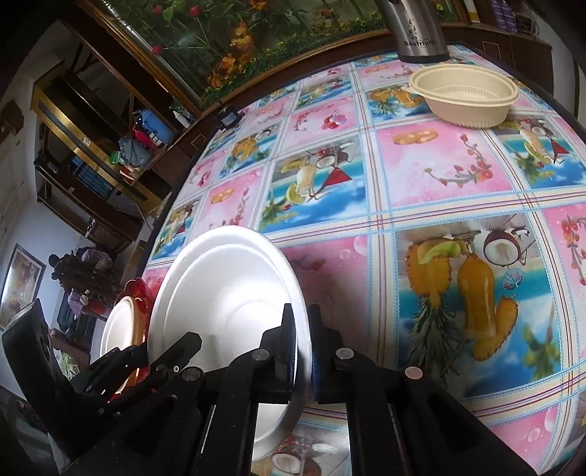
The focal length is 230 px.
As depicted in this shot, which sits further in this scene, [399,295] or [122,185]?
[122,185]

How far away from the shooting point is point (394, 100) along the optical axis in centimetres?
25.6

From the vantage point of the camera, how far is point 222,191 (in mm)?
348

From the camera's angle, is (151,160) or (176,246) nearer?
(176,246)

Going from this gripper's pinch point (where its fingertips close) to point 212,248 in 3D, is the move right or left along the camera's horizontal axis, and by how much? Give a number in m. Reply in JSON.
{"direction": "left", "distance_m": 0.066}

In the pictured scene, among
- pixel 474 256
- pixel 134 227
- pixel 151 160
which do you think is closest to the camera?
pixel 474 256

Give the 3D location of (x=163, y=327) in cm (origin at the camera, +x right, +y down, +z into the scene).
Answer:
(-11.9, 6.7, 16.4)

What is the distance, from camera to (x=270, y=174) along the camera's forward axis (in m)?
0.298

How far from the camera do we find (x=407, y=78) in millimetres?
277

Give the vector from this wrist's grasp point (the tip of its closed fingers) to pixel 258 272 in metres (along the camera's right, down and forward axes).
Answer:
(-0.031, -0.021, 0.034)

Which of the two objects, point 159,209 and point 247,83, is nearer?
point 247,83

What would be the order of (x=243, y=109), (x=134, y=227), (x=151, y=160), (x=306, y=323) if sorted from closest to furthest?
1. (x=306, y=323)
2. (x=243, y=109)
3. (x=151, y=160)
4. (x=134, y=227)

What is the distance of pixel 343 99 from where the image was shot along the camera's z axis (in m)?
0.326

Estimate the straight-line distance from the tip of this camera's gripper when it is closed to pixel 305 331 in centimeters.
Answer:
3.6

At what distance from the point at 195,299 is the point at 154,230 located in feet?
1.252

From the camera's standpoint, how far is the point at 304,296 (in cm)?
18.0

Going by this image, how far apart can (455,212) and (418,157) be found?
7.6 centimetres

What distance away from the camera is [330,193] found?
22.4cm

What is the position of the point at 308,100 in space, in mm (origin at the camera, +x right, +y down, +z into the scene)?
(21, -314, 392)

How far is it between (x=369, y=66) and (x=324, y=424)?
61.8 cm

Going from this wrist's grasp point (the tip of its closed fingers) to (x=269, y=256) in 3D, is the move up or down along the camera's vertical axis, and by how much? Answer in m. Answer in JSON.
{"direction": "up", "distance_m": 0.034}

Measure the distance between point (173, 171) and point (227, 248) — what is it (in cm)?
171.7

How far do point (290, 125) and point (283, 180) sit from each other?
15.7 cm

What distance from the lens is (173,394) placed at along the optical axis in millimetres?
56

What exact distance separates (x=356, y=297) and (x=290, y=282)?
0.071 meters

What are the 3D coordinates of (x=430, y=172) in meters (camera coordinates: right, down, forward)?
(0.123, -0.074, 0.175)

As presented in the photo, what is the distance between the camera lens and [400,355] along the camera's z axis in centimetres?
12.2
